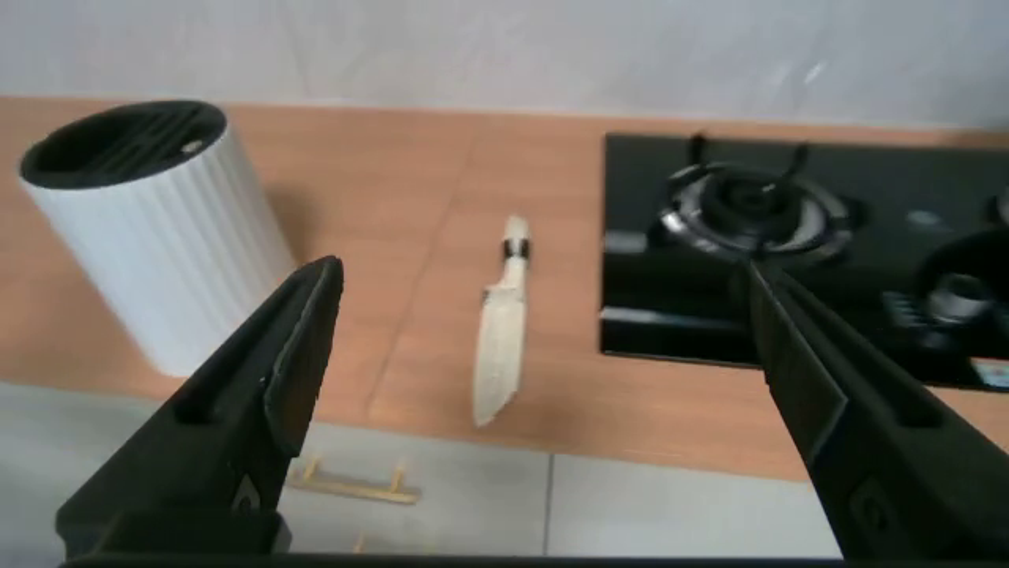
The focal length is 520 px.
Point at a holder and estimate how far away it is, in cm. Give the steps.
Position in the image: (158, 221)
Endpoints: (88, 275), (247, 162)
Size in the image = √((247 − 88)² + (275 − 162)²) = 195 px
Physical size ≈ 14.4 cm
Distance from the camera = focal length × physical size / size in the image = 520 × 14.4 / 195 = 38.4 cm
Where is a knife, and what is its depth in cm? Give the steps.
Position in the image: (502, 324)
Endpoints: (480, 319), (525, 324)
Size in the image = √((525 − 480)² + (324 − 319)²) = 45 px
Physical size ≈ 4.2 cm
Distance from the camera = focal length × physical size / size in the image = 520 × 4.2 / 45 = 48.5 cm
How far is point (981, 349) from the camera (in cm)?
46.0
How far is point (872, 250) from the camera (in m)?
0.550
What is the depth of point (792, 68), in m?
0.767
